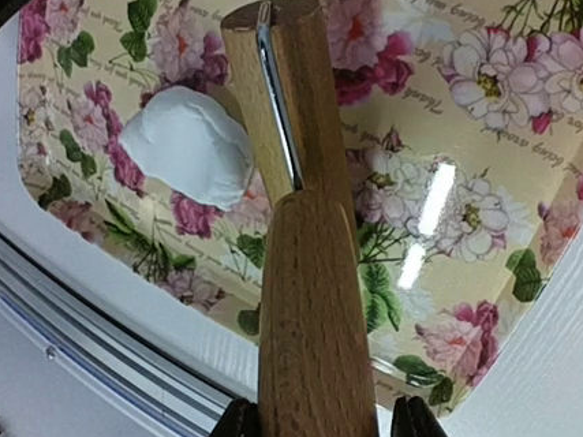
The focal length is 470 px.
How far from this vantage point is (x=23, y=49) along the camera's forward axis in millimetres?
243

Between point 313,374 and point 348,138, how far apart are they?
115 mm

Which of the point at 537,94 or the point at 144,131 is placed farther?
the point at 144,131

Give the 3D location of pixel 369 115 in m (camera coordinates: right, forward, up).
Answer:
(0.029, 0.174, 0.039)

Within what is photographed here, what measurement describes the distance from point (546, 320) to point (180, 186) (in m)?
0.169

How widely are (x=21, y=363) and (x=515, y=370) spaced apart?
1.578 ft

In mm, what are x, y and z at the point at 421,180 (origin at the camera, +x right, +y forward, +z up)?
(50, 175, 14)

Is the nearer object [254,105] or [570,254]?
[254,105]

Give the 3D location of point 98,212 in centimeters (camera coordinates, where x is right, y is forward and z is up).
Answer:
(-11.7, 27.0, 0.2)

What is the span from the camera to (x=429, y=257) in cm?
18.8

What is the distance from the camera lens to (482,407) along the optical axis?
0.211 meters

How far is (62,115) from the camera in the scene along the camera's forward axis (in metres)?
0.252

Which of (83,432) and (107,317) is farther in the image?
(83,432)

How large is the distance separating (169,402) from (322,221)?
25.3cm

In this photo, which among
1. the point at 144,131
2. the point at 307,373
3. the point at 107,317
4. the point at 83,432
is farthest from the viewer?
the point at 83,432

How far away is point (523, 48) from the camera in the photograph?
0.460 ft

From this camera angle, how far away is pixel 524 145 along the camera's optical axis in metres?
0.153

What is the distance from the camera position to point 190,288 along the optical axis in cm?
25.3

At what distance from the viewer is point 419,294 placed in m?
0.197

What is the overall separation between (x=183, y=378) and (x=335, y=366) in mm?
238

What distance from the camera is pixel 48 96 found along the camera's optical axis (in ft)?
0.825

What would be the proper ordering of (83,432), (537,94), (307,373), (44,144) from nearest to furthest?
(307,373) → (537,94) → (44,144) → (83,432)

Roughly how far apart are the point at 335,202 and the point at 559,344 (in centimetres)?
13.3
